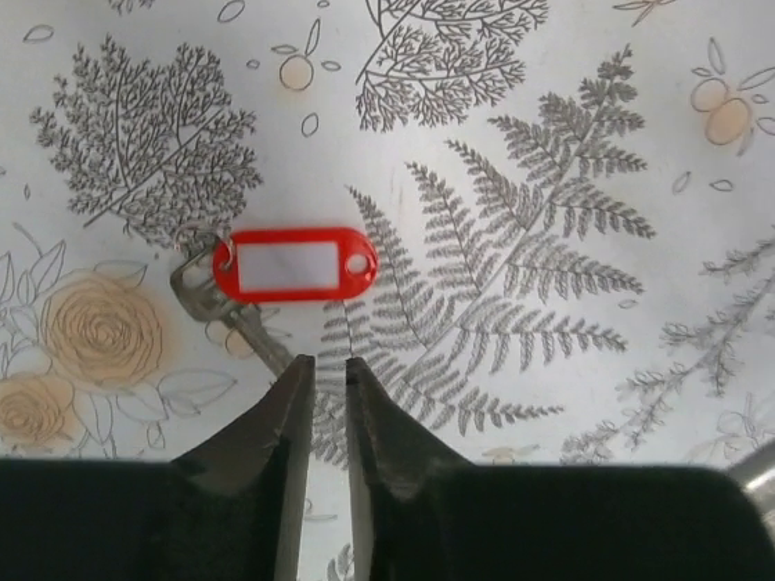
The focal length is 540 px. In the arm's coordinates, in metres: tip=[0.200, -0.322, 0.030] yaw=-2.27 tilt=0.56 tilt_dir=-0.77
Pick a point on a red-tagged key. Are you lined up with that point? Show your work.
Red-tagged key: pixel (330, 262)
Spot straight below the gripper: (319, 337)
Error right in the picture ≈ 0.003 m
Error up in the picture ≈ 0.025 m
Picture right, in the arm's axes = (cos(yaw), sin(yaw)) = (cos(-2.27), sin(-2.27)) = (-0.644, -0.765)
Picture up, in the arm's axes = (-sin(yaw), cos(yaw)) = (0.765, -0.644)
Move = error right * picture right + error up * picture up = 0.003 * (-0.644, -0.765) + 0.025 * (0.765, -0.644) = (0.017, -0.018) m
New position = tip + move = (0.200, -0.322) + (0.017, -0.018) = (0.217, -0.340) m
Distance to move = sqrt(0.017^2 + (-0.018)^2) = 0.025 m
Lined up (within 0.02 m)? 0.025 >= 0.02, so no
